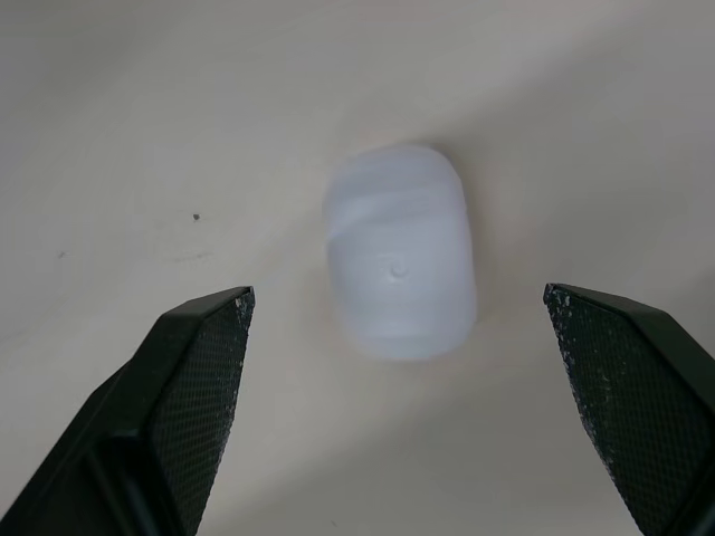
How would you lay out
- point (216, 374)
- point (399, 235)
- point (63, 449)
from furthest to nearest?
point (399, 235), point (216, 374), point (63, 449)

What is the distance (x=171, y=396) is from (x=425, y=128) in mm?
94

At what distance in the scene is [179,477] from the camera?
0.063m

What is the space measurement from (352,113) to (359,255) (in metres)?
0.043

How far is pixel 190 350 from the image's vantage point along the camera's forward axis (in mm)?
67

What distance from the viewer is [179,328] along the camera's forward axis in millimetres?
71

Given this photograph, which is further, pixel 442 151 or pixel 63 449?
pixel 442 151

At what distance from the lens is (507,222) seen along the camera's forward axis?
0.116 metres

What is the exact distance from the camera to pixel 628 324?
0.072 meters

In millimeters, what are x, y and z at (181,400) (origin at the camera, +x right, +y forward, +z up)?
(-26, 64, -19)

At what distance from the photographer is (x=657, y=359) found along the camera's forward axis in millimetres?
64

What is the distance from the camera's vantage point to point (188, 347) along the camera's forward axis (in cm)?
6.7

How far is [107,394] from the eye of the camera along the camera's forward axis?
6.1 centimetres

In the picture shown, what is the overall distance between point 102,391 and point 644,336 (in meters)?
0.082

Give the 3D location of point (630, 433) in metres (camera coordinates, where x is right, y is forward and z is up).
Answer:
(0.044, 0.071, -0.026)

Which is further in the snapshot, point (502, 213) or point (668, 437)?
point (502, 213)

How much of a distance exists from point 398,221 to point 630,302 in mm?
53

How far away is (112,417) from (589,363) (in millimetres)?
81

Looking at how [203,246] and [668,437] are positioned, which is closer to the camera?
[668,437]

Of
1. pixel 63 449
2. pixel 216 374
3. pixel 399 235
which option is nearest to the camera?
pixel 63 449

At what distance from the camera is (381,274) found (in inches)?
4.32

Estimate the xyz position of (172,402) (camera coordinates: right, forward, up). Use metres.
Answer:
(-0.026, 0.061, -0.018)

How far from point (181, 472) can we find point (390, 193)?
78mm
